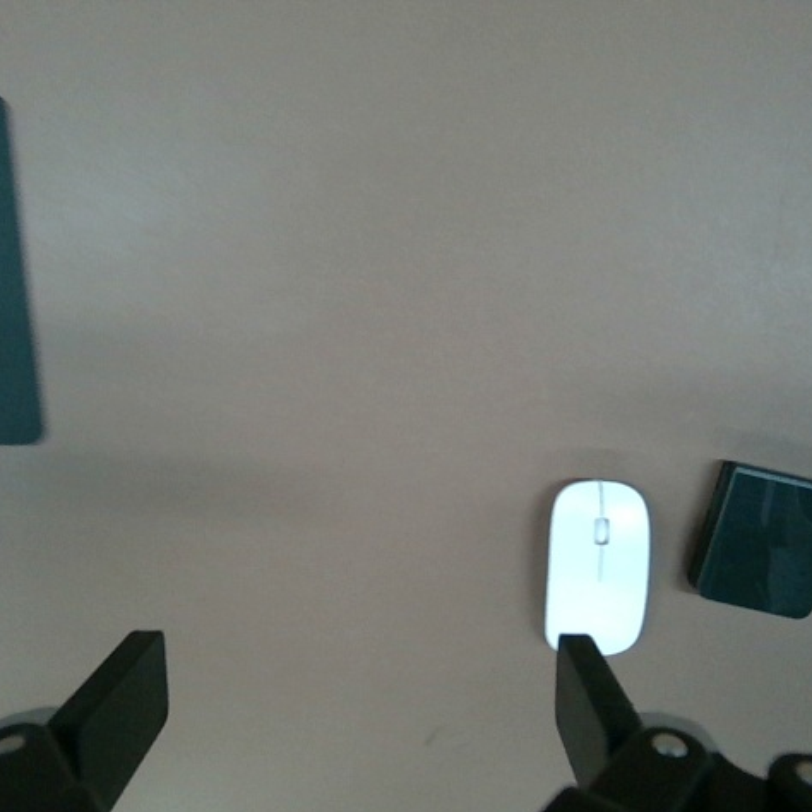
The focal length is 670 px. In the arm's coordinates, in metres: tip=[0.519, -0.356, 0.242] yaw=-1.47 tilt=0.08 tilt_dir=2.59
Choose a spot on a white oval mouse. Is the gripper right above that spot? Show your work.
White oval mouse: pixel (602, 564)
Spot straight below the gripper: (404, 461)
Offset right in the picture ~ 0.113 m
Offset up in the picture ~ -0.057 m
Picture right, in the arm's axes = (cos(yaw), sin(yaw)) = (cos(-1.47), sin(-1.47)) = (0.101, -0.995)
Picture up, in the arm's axes = (-sin(yaw), cos(yaw)) = (0.995, 0.101)
Move = offset right * picture right + offset up * picture up = 0.113 * (0.101, -0.995) + (-0.057) * (0.995, 0.101) = (-0.045, -0.118) m
Target = tip + move = (0.519, -0.356) + (-0.045, -0.118) = (0.474, -0.474) m
Length of the move = sqrt((-0.045)**2 + (-0.118)**2) = 0.126 m
Lined up (within 0.02 m)? 0.126 >= 0.02, so no
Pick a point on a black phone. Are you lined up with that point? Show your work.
Black phone: pixel (771, 537)
Spot straight below the gripper: (404, 461)
Offset right in the picture ~ 0.215 m
Offset up in the picture ~ -0.046 m
Picture right, in the arm's axes = (cos(yaw), sin(yaw)) = (cos(-1.47), sin(-1.47)) = (0.101, -0.995)
Picture up, in the arm's axes = (-sin(yaw), cos(yaw)) = (0.995, 0.101)
Move = offset right * picture right + offset up * picture up = 0.215 * (0.101, -0.995) + (-0.046) * (0.995, 0.101) = (-0.024, -0.219) m
Target = tip + move = (0.519, -0.356) + (-0.024, -0.219) = (0.495, -0.575) m
Length of the move = sqrt((-0.024)**2 + (-0.219)**2) = 0.220 m
Lined up (within 0.02 m)? 0.220 >= 0.02, so no
